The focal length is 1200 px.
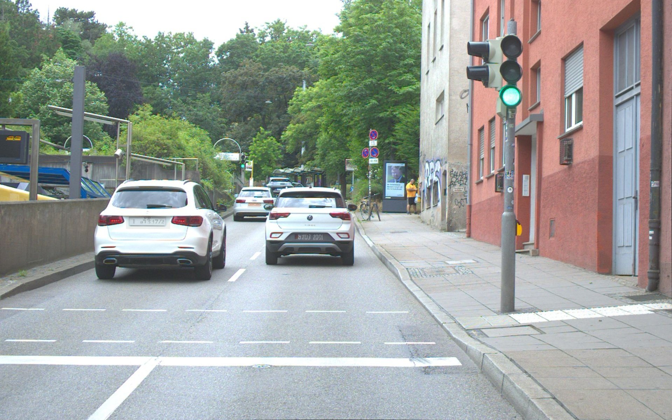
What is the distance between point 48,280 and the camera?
18001mm

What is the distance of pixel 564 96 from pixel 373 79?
38.9 meters

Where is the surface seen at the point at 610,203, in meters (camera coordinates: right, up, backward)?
(4.12, 0.03, -17.86)

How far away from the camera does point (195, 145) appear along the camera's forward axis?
163 ft

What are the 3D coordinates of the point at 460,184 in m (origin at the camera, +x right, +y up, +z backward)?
(3.97, 0.65, -37.63)

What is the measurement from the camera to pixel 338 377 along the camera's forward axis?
959 cm

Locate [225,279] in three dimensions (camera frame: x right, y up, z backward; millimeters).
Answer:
(-1767, -1193, -19498)

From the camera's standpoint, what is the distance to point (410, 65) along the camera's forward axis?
6014 centimetres

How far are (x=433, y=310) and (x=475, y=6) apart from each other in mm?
24699

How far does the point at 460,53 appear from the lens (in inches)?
1503

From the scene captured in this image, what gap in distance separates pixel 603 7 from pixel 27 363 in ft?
37.5

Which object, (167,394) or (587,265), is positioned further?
(587,265)

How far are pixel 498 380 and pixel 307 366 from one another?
1.73m

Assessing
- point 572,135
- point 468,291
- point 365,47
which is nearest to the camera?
point 468,291

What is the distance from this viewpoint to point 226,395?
8628 mm

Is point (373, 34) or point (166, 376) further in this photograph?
point (373, 34)

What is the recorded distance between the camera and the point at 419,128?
50.3 m

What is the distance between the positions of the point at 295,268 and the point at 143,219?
4784 millimetres

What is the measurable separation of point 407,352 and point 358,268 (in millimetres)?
11666

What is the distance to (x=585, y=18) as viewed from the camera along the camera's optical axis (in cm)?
1979

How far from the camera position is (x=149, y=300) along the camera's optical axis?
52.8 ft

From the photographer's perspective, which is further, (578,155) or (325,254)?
(325,254)

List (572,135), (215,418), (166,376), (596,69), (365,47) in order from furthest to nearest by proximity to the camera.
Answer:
(365,47) > (572,135) > (596,69) > (166,376) > (215,418)
